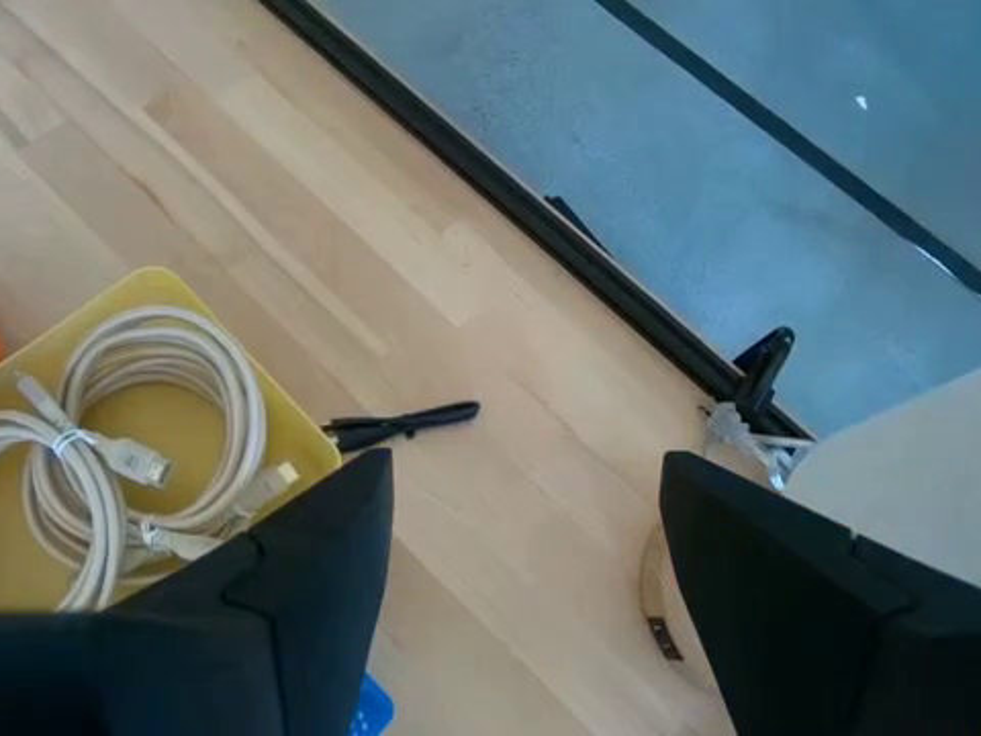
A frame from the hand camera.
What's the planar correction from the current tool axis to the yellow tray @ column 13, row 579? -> left by 290 mm, down by 208 mm
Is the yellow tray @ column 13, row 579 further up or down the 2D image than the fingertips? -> down
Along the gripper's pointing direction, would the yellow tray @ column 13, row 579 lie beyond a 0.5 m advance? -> no
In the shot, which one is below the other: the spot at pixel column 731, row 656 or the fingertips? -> the spot at pixel column 731, row 656
